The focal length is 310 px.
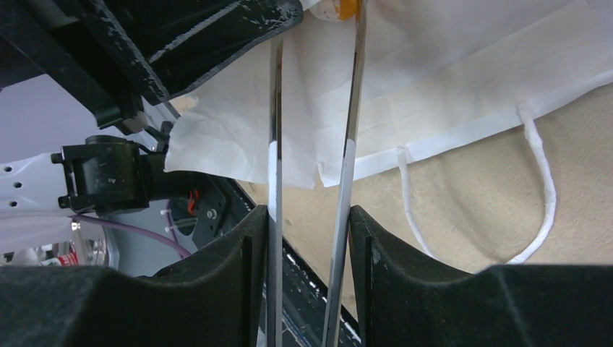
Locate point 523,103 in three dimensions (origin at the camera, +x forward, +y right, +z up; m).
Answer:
(0.186, 0.127, 0.045)

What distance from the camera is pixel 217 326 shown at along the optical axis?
66mm

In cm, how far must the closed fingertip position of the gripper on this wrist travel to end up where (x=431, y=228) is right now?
12.3

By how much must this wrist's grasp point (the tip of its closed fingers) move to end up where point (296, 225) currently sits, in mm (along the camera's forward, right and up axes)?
(175, -15, -34)

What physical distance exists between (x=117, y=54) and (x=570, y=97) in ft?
0.734

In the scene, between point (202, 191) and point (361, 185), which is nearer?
point (361, 185)

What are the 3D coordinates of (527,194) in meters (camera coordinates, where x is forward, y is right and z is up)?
(0.189, 0.132, -0.010)

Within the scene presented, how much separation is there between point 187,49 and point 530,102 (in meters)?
0.192

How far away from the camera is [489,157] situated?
0.201m

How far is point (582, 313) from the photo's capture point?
0.104ft

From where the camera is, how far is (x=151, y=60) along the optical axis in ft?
0.412

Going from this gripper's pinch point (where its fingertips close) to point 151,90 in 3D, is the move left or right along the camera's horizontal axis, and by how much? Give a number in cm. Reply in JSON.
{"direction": "left", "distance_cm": 6.8}

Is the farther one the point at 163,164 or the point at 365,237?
the point at 163,164

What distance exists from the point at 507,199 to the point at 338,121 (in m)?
0.142

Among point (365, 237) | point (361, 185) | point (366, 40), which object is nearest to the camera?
point (365, 237)

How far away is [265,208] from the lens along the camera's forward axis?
136 mm

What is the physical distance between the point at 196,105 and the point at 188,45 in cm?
4.3

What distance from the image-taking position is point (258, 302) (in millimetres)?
115

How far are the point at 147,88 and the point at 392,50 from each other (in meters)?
0.171

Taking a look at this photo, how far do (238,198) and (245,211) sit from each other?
19 mm

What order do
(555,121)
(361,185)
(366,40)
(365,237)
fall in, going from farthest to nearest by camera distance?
(361,185) → (366,40) → (555,121) → (365,237)

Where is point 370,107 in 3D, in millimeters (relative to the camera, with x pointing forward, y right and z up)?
(253, 47, 57)

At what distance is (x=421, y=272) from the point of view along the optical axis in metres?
0.072

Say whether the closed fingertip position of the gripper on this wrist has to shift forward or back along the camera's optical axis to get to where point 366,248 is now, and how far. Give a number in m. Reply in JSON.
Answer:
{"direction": "back", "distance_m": 0.053}

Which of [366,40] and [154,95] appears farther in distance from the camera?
[366,40]

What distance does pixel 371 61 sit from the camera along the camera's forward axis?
0.240 metres

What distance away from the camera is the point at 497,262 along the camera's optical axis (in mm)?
203
